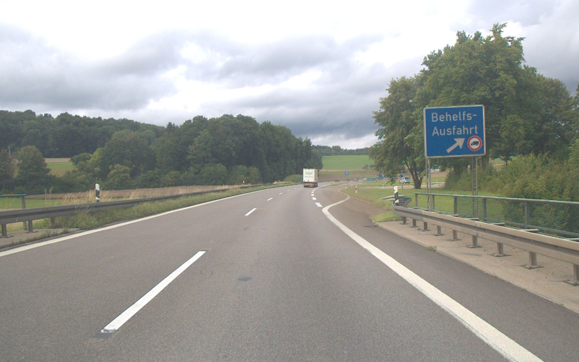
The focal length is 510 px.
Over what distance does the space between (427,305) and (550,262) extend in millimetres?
3636

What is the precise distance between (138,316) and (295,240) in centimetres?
790

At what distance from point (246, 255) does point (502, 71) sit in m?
37.1

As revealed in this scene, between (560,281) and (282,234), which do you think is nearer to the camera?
(560,281)

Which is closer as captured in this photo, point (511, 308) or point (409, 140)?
point (511, 308)

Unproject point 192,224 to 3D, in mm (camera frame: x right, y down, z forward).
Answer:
(-3392, 1463, 17836)

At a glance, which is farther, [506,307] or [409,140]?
[409,140]

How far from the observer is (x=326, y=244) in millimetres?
12661

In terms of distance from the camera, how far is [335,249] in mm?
11559

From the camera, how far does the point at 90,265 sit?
29.5 ft

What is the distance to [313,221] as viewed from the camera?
1971 centimetres

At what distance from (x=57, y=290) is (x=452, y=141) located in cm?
1750

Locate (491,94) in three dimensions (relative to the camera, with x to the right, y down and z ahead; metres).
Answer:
(16.82, -6.89, 42.06)

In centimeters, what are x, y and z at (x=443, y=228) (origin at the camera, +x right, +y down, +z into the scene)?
(426, 126, 1400)

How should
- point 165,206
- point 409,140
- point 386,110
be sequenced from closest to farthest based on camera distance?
point 165,206, point 409,140, point 386,110

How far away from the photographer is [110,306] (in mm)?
6085

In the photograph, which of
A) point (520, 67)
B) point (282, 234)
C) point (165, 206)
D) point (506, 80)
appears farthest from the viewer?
point (520, 67)

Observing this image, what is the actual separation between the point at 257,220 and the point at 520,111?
33858mm

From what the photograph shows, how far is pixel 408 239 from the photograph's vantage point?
45.4 ft

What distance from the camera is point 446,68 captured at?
45.7 m

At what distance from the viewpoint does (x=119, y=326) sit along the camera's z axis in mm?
5247

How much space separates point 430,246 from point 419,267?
2944 mm

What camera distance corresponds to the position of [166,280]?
7683 millimetres
